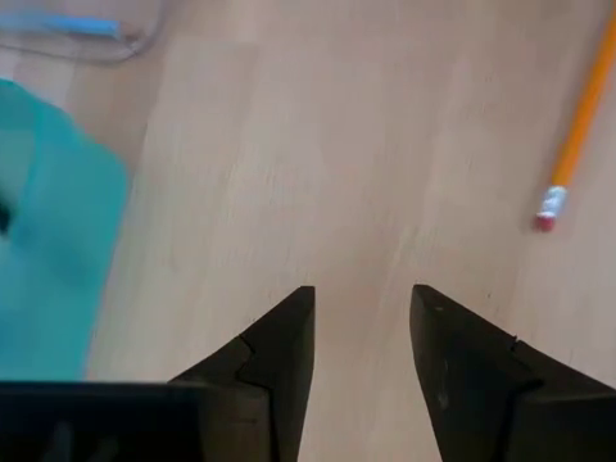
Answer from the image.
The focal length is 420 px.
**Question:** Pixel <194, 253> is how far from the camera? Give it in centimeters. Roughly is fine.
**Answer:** 20

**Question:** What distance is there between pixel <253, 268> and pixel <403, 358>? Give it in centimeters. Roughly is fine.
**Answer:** 8

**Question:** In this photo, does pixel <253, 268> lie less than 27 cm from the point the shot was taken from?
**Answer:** yep

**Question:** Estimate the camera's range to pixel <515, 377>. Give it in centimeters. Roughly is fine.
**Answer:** 6

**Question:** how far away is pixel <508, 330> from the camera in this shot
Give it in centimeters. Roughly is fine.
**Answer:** 18

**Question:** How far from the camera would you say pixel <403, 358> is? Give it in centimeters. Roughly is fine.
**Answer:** 18

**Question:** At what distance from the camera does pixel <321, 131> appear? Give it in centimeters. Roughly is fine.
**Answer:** 20

